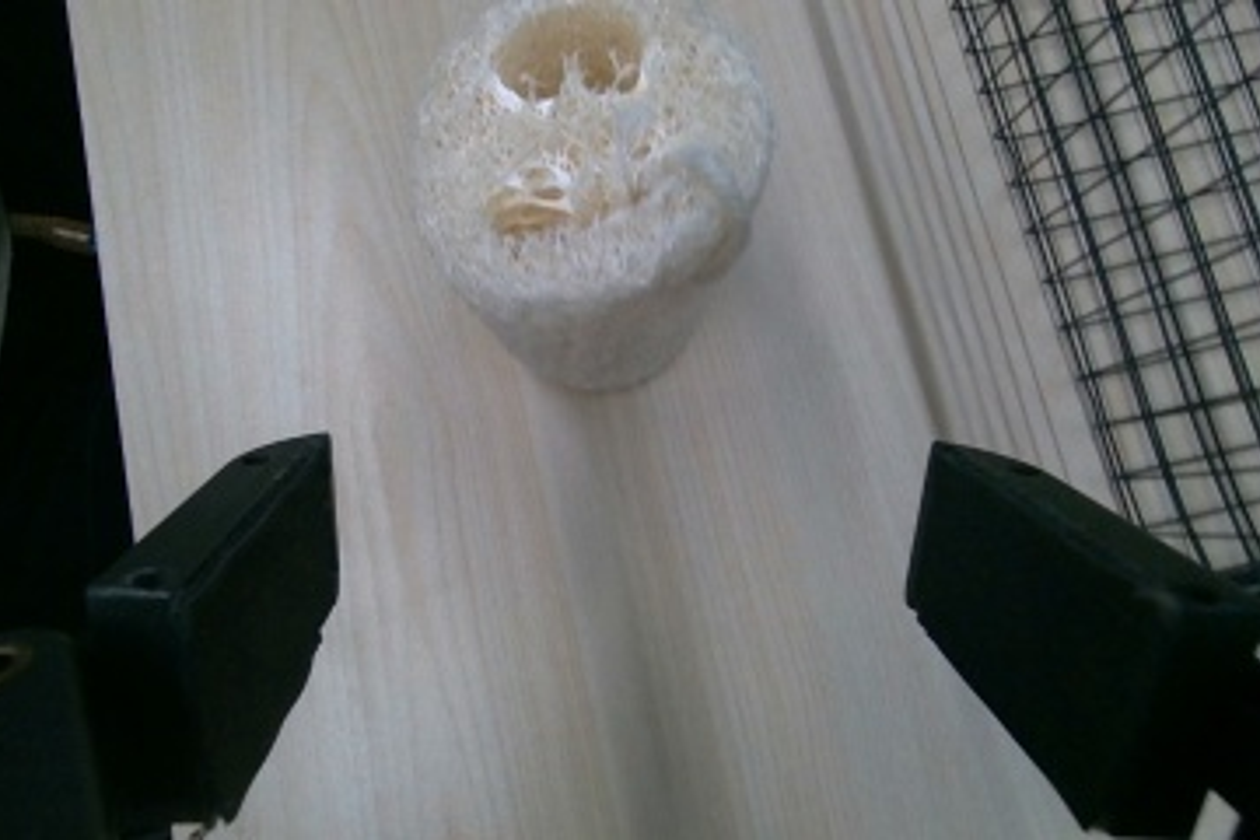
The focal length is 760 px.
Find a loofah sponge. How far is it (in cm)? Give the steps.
Pixel: (593, 148)
Opposite edges: (418, 194), (757, 194)
Apparent span = 757 − 418 = 339 px
Real span ≈ 5.4 cm
Depth = focal length × real span ÷ apparent span = 760 × 5.4 ÷ 339 = 12.1 cm
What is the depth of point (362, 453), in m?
0.20
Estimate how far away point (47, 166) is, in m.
0.33
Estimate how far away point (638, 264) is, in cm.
11.2
